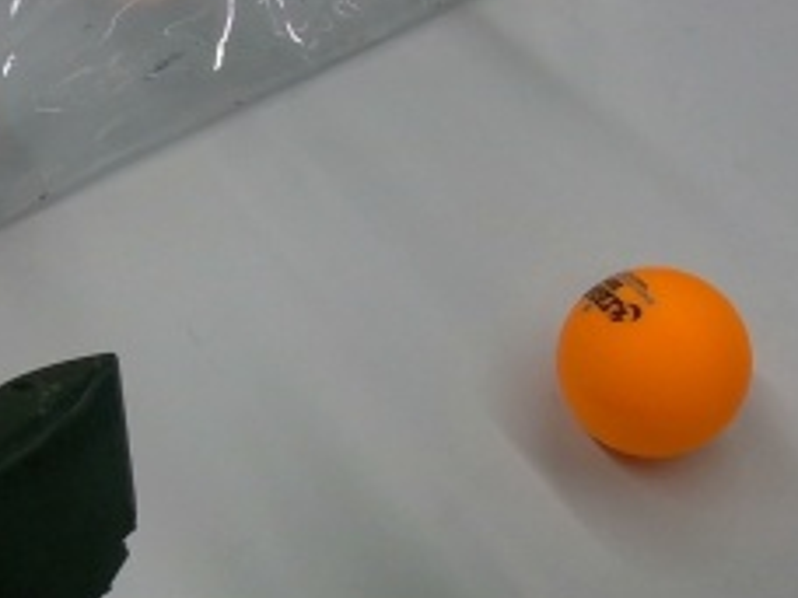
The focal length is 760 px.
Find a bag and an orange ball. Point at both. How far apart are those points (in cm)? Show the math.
Bag: at (19, 47), depth ≈ 25.4 cm
Orange ball: at (652, 344), depth ≈ 14.4 cm
Gap across the image ≈ 20.6 cm
Depth gap = 25.4 - 14.4 = 11.0 cm
Distance = √(gap across the image² + depth gap²) = √(20.6² + 11.0²) = 23.4 cm
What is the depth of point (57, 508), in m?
0.070
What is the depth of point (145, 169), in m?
0.223
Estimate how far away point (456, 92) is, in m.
0.238
